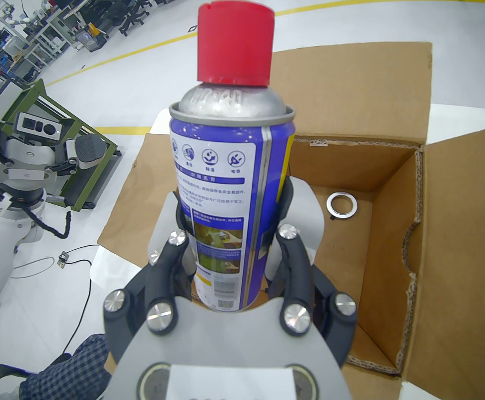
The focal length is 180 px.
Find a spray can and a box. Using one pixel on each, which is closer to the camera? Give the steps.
Spray can: pixel (233, 129), depth ≈ 6.8 cm
Box: pixel (408, 257), depth ≈ 17.4 cm
Comparison: 6.8 < 17.4
Closer: spray can
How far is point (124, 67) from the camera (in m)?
2.491
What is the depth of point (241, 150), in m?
0.070
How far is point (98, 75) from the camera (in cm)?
272.1
